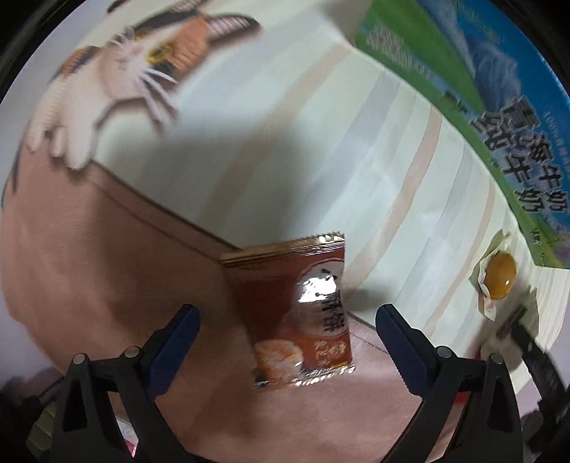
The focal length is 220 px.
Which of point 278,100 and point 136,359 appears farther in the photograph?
point 278,100

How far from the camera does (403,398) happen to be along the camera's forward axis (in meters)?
0.13

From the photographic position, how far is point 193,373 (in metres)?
0.11

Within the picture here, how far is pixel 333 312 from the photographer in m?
0.11

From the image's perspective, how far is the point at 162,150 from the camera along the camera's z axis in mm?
98

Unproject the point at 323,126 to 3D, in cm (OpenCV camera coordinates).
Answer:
(2.1, -6.2, 10.5)

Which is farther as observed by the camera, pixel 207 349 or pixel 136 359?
pixel 207 349

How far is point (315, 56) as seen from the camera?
0.321 ft

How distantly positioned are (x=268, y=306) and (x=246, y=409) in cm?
8.6

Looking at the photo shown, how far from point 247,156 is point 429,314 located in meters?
0.15

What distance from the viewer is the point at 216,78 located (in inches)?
3.78

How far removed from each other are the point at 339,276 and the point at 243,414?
4.66 inches

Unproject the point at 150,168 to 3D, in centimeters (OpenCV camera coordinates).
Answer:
(-7.4, -4.0, 9.8)

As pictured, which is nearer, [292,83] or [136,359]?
[136,359]

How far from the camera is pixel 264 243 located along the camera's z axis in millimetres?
107

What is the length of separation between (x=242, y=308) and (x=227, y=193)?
0.190 ft

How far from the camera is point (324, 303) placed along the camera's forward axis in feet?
0.35
